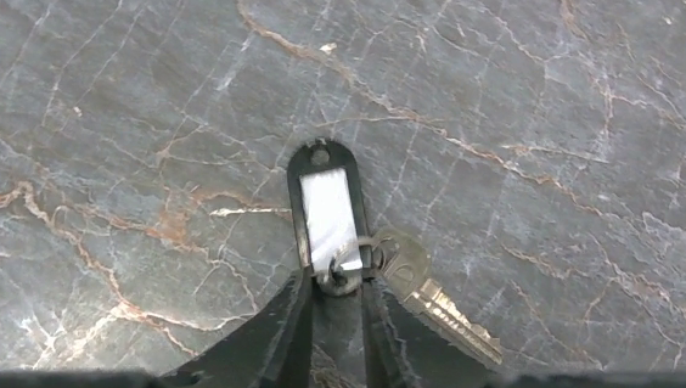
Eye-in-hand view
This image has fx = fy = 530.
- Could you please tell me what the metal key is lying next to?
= The metal key is lying next to the black tag it is attached to.
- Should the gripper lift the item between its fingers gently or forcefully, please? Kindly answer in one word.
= Gently
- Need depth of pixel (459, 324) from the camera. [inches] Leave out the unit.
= 6.2
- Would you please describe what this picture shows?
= A gripper's dark fingers are positioned at a black key tag with a pale label and a metal key, lying on a grey, veined stone-like surface.
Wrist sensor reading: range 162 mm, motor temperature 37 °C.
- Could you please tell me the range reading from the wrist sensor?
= 162 mm
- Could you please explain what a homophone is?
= A homophone is a word that sounds the same as another word but has a different meaning, such as "pair" and "pear".
